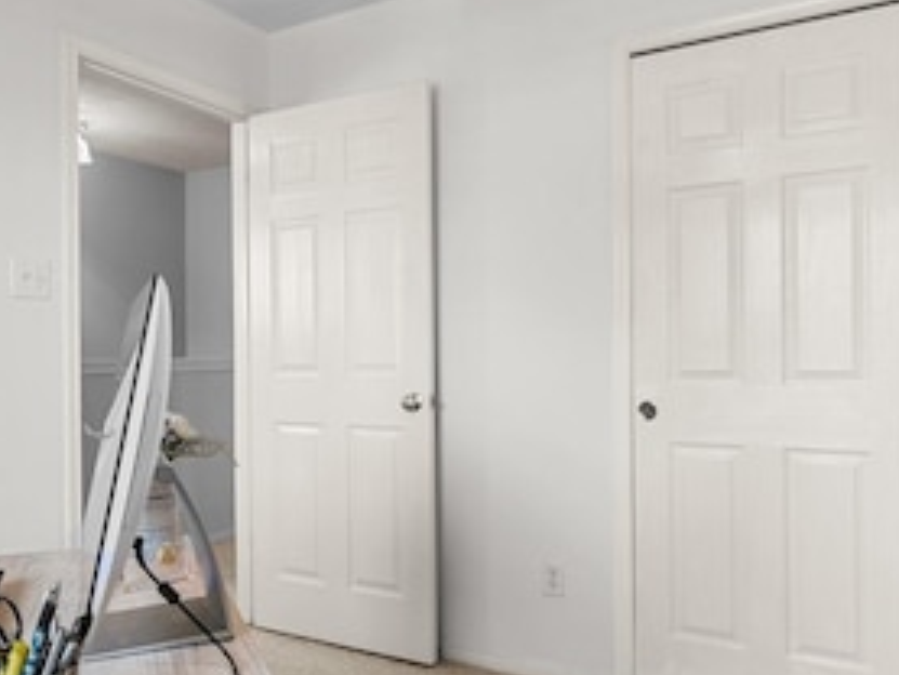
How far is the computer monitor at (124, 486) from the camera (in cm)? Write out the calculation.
Opposite edges: (164, 277), (84, 650)
Real size ≈ 39.7 cm
Size in the image = √((164 − 84)² + (650 − 277)²) = 381 px
Focal length ≈ 820 px
Depth = focal length × real size / size in the image = 820 × 39.7 / 381 = 85.4 cm
